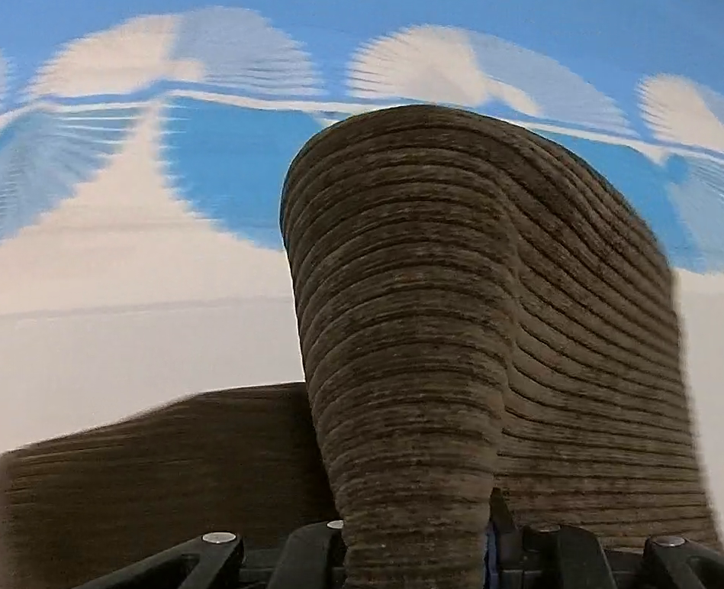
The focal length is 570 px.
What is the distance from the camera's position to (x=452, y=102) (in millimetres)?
447

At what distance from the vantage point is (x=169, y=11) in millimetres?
496

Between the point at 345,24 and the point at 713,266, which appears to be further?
the point at 345,24

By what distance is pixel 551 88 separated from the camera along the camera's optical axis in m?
0.489

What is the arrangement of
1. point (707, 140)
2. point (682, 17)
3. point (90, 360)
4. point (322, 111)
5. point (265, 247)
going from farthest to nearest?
point (682, 17), point (707, 140), point (322, 111), point (265, 247), point (90, 360)

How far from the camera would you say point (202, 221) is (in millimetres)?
342

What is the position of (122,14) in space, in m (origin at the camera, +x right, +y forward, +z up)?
(-0.249, 0.488, 0.284)

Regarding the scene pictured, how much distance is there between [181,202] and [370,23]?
0.286 m

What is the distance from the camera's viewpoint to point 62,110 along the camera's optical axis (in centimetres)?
39.5

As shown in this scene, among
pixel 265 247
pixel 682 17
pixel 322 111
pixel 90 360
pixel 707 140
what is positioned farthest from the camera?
pixel 682 17

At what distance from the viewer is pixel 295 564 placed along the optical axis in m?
0.086

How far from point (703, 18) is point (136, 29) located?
817 mm

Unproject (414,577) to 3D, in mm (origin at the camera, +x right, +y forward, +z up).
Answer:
(8, 89, -49)

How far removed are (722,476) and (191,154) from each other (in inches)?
15.98

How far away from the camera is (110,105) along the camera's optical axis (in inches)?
15.80

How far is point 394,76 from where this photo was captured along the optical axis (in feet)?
1.511

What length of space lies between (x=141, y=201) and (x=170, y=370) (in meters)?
0.126

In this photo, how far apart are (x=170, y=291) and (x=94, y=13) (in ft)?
1.259

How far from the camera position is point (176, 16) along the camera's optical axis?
48.9 centimetres

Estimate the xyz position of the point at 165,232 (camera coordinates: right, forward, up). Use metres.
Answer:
(-0.121, 0.334, 0.040)

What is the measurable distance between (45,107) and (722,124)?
2.183 feet

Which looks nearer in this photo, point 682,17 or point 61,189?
point 61,189

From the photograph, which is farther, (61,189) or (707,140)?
(707,140)
